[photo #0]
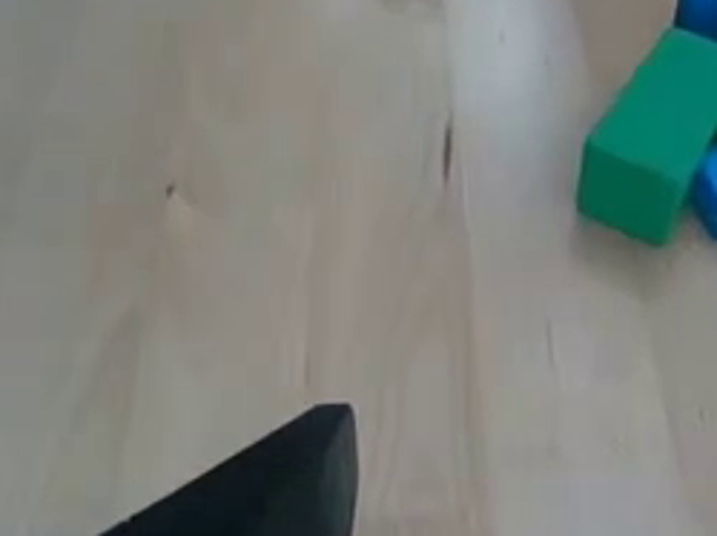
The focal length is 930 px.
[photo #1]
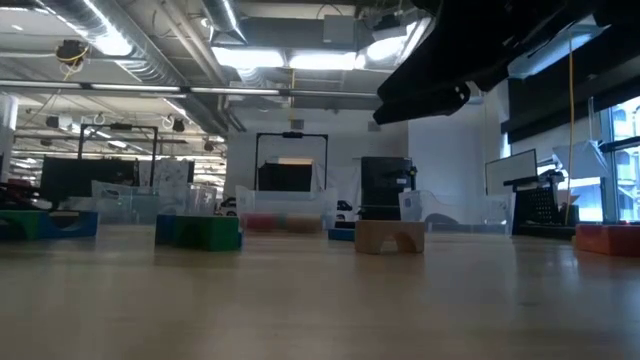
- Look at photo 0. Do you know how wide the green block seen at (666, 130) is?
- About 3.1 cm, judging by the image.
